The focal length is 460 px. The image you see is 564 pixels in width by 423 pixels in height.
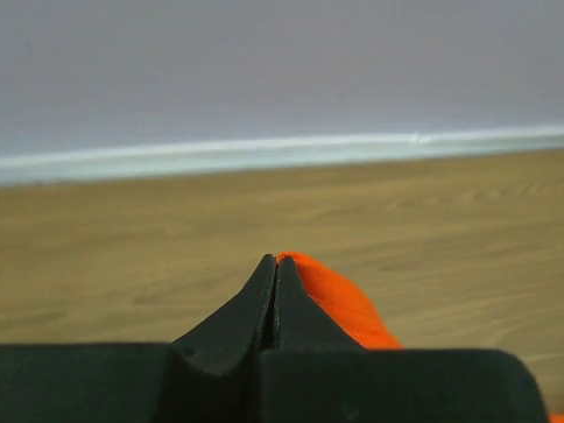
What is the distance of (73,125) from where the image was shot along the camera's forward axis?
483 millimetres

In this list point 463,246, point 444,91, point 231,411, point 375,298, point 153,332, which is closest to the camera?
point 231,411

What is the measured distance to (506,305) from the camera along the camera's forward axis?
1.425ft

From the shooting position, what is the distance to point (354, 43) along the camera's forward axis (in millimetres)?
456

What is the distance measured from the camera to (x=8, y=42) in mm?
403

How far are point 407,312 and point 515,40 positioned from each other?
0.315 metres

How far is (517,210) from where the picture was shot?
1.665ft

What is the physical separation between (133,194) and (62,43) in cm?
15.4

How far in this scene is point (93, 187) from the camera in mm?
480

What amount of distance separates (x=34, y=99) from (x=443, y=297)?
44.3 cm

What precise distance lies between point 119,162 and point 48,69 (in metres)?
0.120

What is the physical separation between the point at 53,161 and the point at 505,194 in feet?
1.684

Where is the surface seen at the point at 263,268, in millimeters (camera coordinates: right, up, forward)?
(-5, -16, 131)

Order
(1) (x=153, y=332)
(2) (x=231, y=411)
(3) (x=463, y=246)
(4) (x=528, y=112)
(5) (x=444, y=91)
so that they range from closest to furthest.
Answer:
1. (2) (x=231, y=411)
2. (1) (x=153, y=332)
3. (3) (x=463, y=246)
4. (5) (x=444, y=91)
5. (4) (x=528, y=112)

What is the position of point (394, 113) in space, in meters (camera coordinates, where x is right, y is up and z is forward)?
(0.135, 0.117, 0.541)

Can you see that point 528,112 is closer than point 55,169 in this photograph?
No

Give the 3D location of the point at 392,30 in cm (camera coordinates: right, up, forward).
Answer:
(11.0, 18.0, 45.0)

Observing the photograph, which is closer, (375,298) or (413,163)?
(375,298)

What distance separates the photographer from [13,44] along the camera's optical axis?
40.4 centimetres

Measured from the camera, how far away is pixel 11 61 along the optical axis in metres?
0.416

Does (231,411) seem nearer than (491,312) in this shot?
Yes

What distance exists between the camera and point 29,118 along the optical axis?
467 mm

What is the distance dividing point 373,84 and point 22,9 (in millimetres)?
340
